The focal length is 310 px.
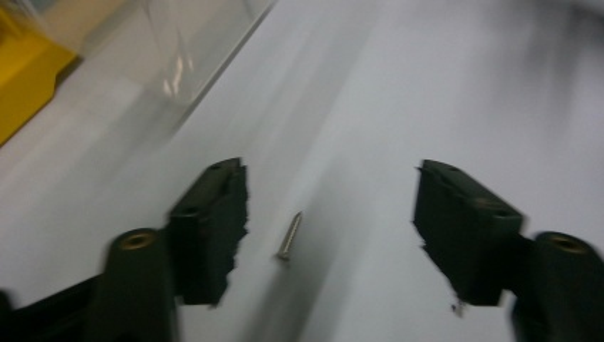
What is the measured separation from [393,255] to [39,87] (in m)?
0.190

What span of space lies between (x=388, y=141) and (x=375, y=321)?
0.095 meters

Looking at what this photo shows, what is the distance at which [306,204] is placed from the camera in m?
0.156

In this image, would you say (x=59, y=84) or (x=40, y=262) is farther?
(x=59, y=84)

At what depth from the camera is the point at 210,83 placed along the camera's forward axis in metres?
0.175

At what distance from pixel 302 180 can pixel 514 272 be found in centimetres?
10.4

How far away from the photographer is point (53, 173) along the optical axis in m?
0.142

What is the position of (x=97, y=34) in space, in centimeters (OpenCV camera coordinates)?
(-11.0, -7.4, 16.5)

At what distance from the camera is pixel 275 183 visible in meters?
0.158

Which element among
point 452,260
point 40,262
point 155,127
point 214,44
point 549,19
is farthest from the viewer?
point 549,19

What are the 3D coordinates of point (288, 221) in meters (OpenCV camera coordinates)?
(-0.007, 0.024, 0.151)

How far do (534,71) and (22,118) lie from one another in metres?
0.314

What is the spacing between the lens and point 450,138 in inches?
7.37

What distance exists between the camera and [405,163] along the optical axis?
0.175 metres

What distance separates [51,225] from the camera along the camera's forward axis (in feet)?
0.438

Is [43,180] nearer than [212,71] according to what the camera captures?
Yes

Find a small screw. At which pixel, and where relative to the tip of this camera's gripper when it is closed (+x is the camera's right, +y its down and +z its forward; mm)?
(289, 235), offset (-16, 29, 36)

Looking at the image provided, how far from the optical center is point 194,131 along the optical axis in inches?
6.36
